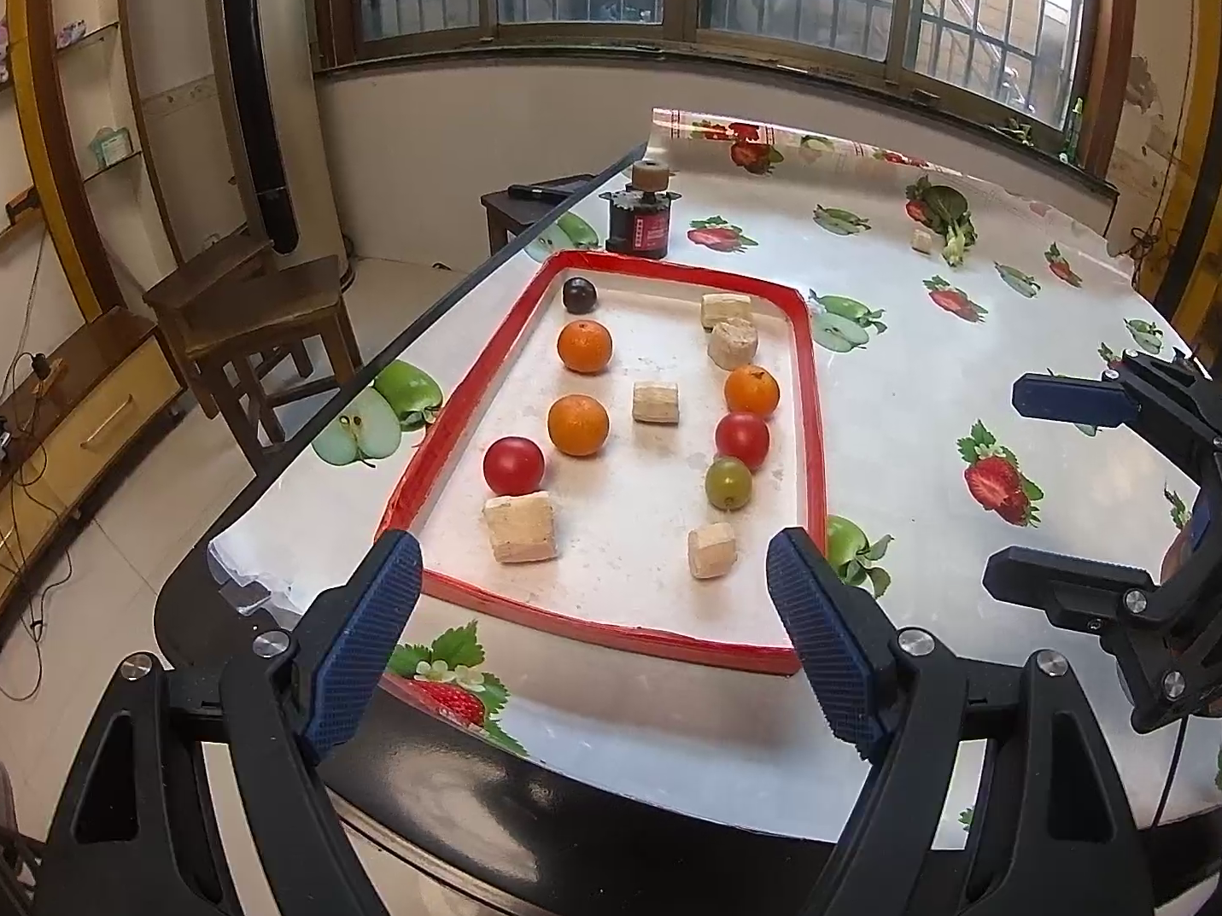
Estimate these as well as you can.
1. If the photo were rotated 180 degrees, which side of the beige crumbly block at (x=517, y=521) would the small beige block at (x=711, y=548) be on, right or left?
left
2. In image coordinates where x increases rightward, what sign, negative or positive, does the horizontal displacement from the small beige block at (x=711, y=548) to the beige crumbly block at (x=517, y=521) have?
negative
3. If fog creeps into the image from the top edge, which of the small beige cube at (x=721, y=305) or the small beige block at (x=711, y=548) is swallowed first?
the small beige cube
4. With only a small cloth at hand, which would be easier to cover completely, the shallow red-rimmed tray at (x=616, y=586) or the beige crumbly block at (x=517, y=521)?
the beige crumbly block
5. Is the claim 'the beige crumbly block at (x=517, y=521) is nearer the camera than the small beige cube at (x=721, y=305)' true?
yes
